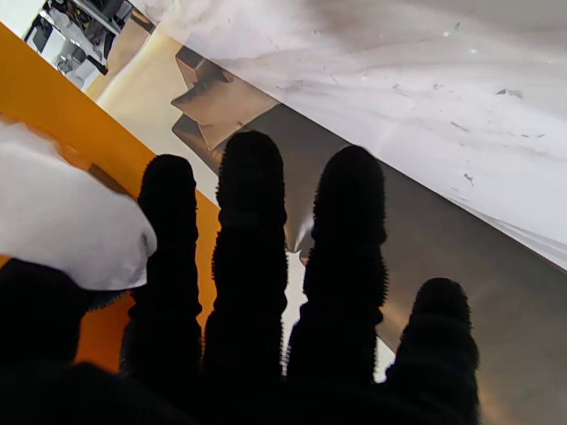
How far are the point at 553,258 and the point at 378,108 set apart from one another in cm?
23.9

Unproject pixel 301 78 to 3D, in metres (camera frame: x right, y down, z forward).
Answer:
(0.019, -0.157, 0.409)

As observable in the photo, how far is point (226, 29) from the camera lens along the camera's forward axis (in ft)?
1.41

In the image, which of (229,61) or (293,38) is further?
(229,61)

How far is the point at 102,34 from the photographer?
2.58 metres

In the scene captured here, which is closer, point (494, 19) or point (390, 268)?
point (494, 19)

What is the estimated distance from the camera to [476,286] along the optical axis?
41.9 cm

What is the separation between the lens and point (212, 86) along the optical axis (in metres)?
0.69

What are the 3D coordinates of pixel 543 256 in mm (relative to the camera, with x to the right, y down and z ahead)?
(273, 47, 405)

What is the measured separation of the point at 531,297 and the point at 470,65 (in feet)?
1.02

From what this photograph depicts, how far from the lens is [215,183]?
60.5 cm

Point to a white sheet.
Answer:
(55, 226)

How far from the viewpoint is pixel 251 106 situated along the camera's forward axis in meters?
0.64

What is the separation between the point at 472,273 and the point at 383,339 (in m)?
0.13

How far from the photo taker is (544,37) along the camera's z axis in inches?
5.86

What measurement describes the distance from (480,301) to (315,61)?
1.034ft

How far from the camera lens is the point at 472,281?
42.2 centimetres

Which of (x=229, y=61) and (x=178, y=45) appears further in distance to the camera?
(x=178, y=45)
